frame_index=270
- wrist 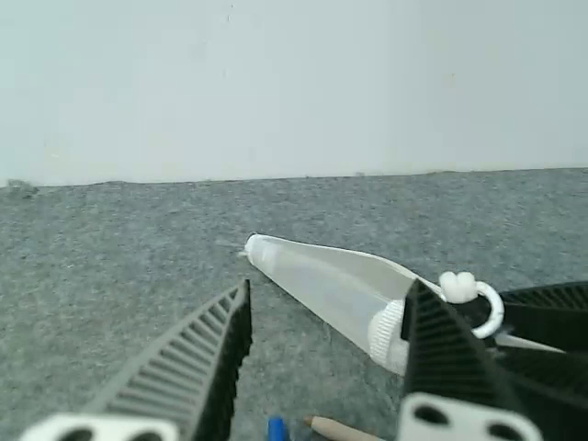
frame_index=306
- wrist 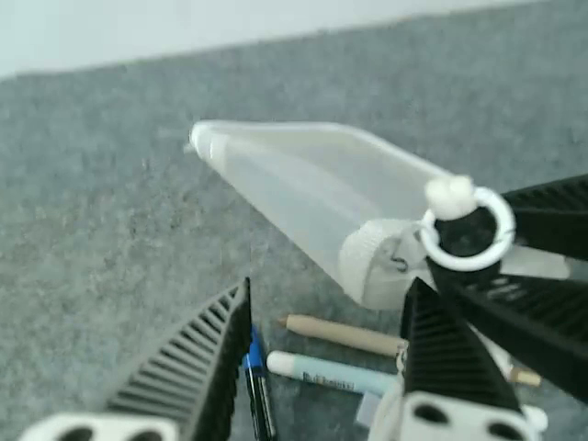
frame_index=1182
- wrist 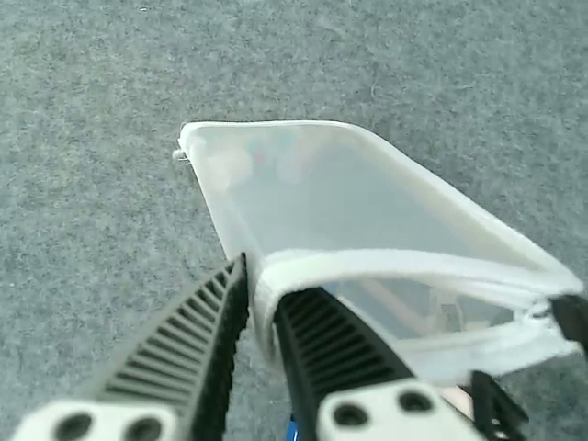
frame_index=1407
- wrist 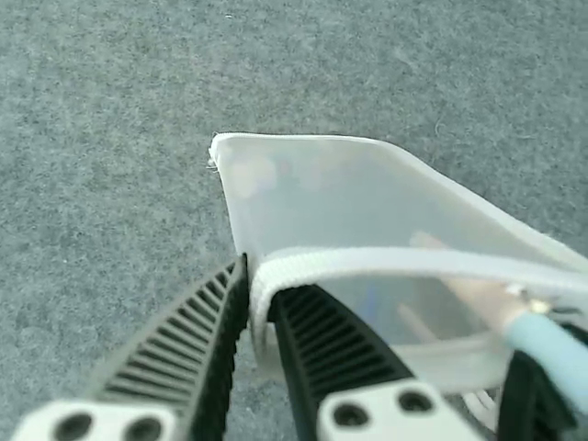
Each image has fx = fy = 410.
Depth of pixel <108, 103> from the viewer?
0.282 m
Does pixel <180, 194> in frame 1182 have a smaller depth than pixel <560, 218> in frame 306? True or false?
False
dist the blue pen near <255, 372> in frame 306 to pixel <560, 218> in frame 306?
0.160 m
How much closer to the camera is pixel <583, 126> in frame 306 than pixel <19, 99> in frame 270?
0.123 m
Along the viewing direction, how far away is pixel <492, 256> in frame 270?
0.373 m
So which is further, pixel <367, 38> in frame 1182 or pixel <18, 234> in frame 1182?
Pixel <367, 38> in frame 1182
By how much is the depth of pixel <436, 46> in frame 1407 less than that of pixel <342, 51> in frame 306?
0.054 m
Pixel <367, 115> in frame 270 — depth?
0.476 m
